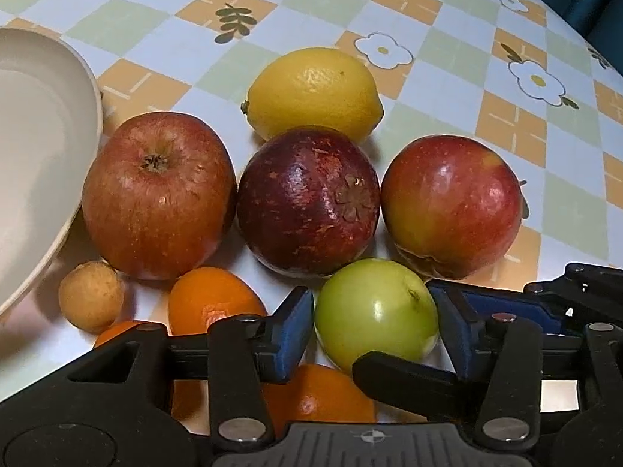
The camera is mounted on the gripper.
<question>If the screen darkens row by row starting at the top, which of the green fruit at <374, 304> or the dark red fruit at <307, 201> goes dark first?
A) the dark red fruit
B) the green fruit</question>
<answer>A)</answer>
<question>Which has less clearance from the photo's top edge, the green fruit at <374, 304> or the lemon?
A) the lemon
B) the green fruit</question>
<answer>A)</answer>
